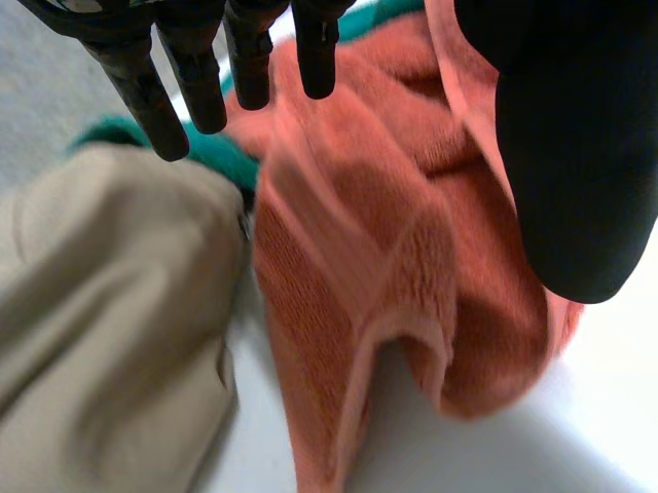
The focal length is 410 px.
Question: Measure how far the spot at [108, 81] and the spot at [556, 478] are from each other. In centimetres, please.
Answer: Approximately 74.0 cm.

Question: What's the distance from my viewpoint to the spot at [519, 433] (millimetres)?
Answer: Approximately 221 mm.

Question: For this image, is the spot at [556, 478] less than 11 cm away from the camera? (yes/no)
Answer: No.

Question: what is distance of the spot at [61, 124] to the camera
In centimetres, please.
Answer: Approximately 62.5 cm.

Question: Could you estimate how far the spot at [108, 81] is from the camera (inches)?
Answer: Approximately 24.9 in.

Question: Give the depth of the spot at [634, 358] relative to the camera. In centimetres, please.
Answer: Approximately 22.8 cm.

